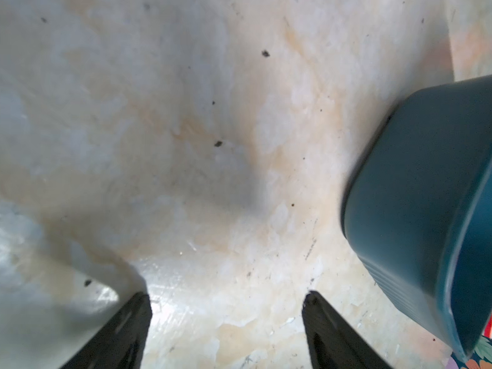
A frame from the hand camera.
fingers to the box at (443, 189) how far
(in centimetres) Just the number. 12.6
